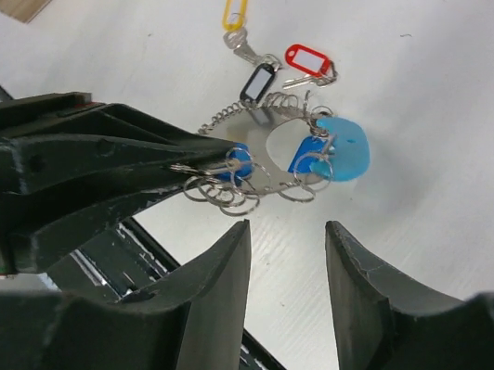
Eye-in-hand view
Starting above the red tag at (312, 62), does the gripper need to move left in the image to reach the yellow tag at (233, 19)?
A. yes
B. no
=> A
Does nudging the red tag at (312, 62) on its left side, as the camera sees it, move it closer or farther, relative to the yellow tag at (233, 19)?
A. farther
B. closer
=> A
